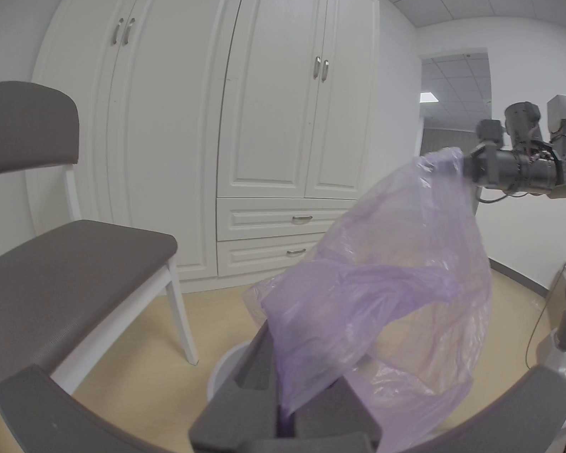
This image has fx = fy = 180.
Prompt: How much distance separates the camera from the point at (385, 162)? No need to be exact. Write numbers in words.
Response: One hundred eighty-five centimetres

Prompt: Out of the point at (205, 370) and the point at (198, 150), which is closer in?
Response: The point at (205, 370)

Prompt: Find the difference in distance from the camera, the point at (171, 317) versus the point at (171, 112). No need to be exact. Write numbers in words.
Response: Thirteen centimetres

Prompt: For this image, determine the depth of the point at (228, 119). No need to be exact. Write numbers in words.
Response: Fifty-nine centimetres

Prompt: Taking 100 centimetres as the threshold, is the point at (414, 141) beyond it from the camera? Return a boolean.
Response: True

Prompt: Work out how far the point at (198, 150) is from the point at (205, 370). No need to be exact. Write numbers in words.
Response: Seventy-three centimetres

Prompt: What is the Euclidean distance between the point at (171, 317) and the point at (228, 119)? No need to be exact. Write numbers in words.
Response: Seventy-nine centimetres

